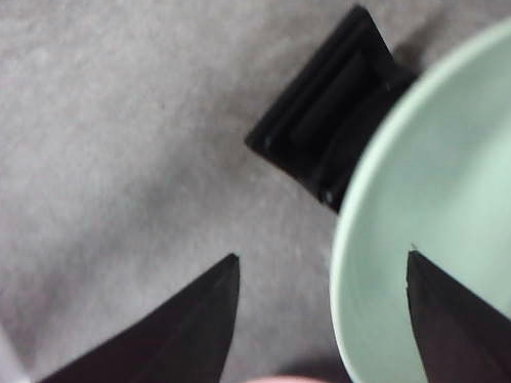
To center on the green plate at (500, 169), the arm must translate right.
Along where the gripper points, the separation between its tips and the green plate at (500, 169) is 11.0 cm.
